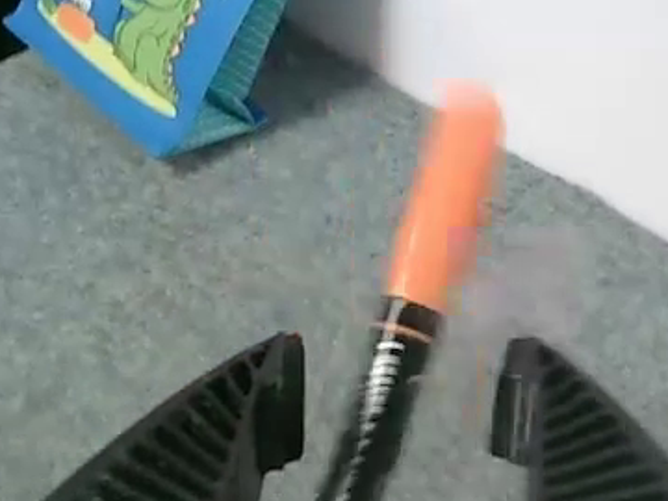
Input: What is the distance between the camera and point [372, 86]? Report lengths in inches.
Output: 22.8 in
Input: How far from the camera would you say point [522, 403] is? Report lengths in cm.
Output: 11.4 cm
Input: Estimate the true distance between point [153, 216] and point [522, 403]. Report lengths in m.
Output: 0.409 m
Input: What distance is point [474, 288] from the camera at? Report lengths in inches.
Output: 17.8 in
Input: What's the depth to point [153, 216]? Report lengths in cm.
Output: 49.9 cm
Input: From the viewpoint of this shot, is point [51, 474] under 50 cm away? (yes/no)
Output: yes
